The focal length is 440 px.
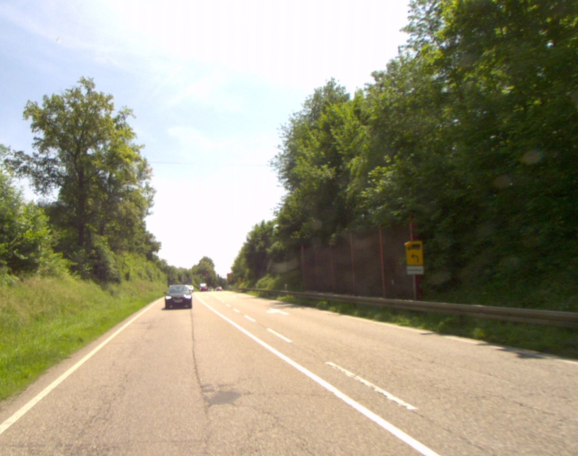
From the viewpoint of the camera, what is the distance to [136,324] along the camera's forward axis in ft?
56.9

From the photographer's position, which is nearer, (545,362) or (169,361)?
(169,361)

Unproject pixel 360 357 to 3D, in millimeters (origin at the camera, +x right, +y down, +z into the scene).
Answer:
(1346, 2670, 9361)

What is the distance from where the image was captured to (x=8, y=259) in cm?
1790

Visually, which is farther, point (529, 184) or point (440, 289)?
point (440, 289)

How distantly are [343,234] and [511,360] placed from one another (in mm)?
24118

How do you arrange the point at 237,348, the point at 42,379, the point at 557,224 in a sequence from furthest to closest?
the point at 557,224
the point at 237,348
the point at 42,379

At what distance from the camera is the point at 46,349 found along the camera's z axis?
29.8ft

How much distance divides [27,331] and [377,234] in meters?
17.1

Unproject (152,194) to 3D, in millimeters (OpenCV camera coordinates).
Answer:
(-15995, -4118, 49065)

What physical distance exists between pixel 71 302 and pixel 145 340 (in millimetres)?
10913

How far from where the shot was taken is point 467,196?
1911cm

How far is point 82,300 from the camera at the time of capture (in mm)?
21857

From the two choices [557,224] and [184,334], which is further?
[557,224]

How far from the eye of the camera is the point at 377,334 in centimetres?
1315

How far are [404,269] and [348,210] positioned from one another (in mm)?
12772

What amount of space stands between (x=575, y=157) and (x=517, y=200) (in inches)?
109

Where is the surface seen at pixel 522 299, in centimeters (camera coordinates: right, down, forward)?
(685, 237, 1588)

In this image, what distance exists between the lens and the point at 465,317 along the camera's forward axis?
13548mm

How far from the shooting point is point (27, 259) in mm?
18409

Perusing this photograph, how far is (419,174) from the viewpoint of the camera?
73.7 ft

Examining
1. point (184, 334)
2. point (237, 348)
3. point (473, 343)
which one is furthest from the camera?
point (184, 334)

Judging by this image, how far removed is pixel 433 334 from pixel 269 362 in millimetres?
6319
